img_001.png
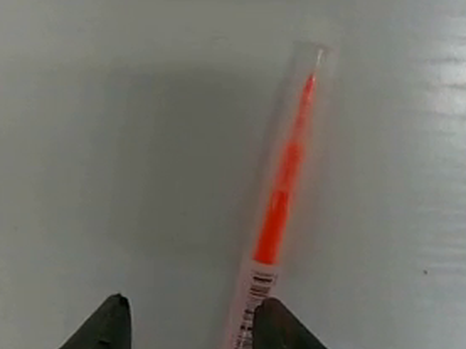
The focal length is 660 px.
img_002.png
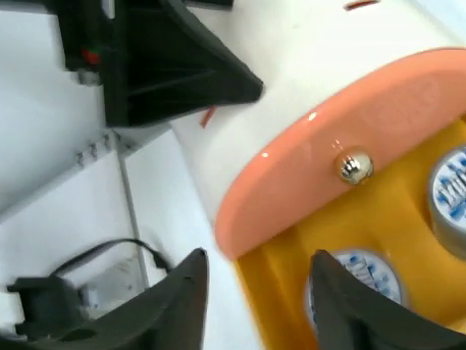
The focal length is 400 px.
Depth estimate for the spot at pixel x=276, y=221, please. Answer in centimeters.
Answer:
25.9 cm
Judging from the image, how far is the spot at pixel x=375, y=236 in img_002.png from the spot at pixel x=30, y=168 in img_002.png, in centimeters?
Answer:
65.8 cm
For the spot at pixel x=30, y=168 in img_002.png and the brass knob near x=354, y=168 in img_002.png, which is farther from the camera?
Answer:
the spot at pixel x=30, y=168 in img_002.png
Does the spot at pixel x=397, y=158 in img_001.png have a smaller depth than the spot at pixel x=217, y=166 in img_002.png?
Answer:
yes
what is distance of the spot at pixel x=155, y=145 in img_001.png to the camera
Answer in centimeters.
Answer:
16.8 cm
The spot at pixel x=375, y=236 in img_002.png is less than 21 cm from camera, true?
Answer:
no
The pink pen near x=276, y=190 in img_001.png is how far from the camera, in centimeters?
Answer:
16.5 cm
